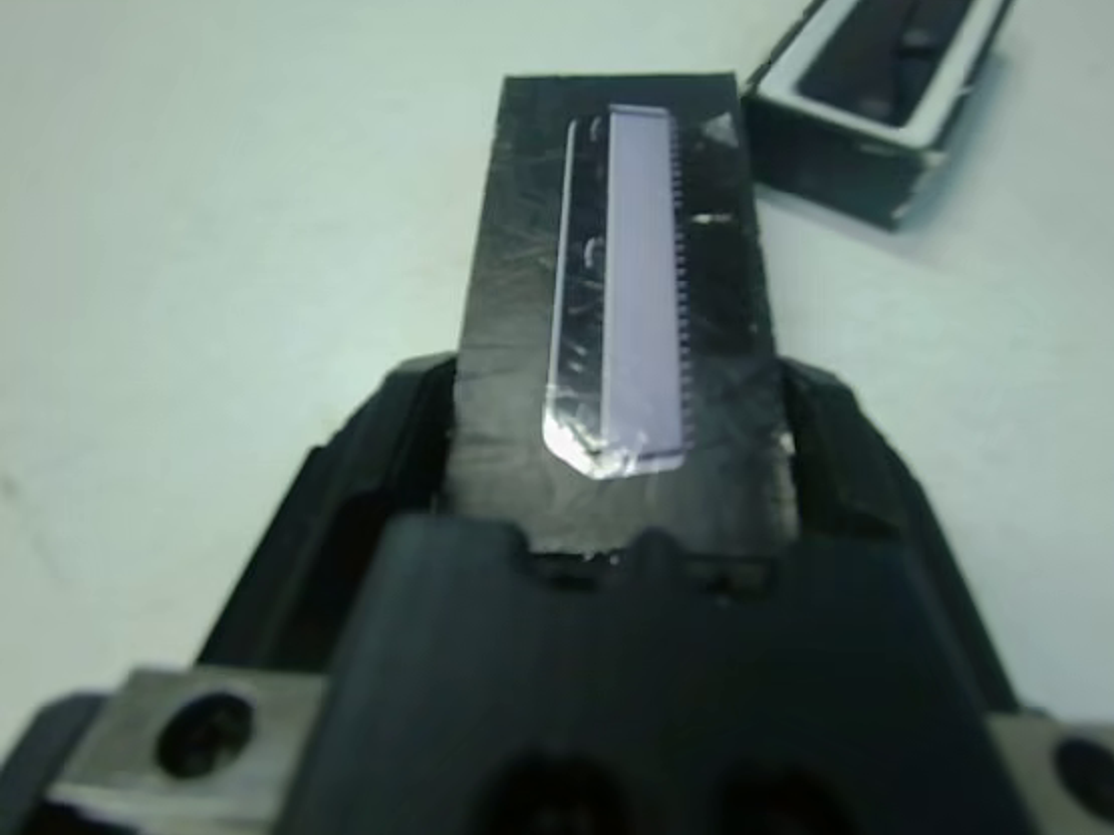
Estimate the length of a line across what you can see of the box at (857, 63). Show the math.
True size ~ 4.8 cm
Endpoints: (789, 34), (961, 107)
Size in pixels = sqrt((961 - 789)**2 + (107 - 34)**2) = 187 px
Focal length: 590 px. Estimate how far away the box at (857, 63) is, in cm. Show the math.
Distance = focal length * true size / size in pixels = 590 * 4.8 / 187 = 15.1 cm
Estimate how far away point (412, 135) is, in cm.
17.0
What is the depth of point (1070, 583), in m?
0.109
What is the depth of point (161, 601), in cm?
10.5
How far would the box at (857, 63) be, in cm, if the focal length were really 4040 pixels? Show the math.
Distance = focal length * true size / size in pixels = 4040 * 4.8 / 187 = 103.7 cm
